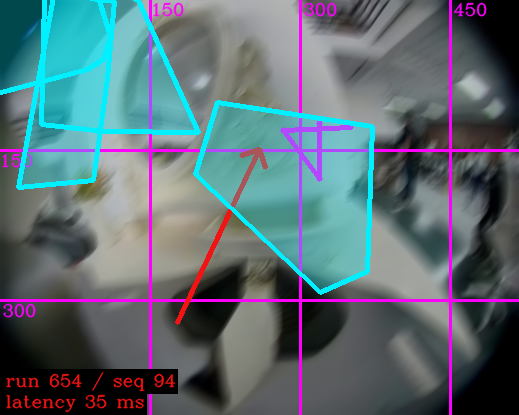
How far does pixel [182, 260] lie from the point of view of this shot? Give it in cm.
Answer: Around 20.4cm
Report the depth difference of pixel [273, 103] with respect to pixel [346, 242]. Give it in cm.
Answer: Around 5.3cm
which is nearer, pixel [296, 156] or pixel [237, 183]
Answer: Pixel [296, 156]
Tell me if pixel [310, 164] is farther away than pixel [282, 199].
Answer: Yep
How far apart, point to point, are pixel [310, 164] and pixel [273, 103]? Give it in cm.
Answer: Around 15.1cm
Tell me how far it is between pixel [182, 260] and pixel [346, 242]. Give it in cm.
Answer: Around 28.8cm
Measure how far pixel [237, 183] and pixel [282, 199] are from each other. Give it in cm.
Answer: Around 17.0cm
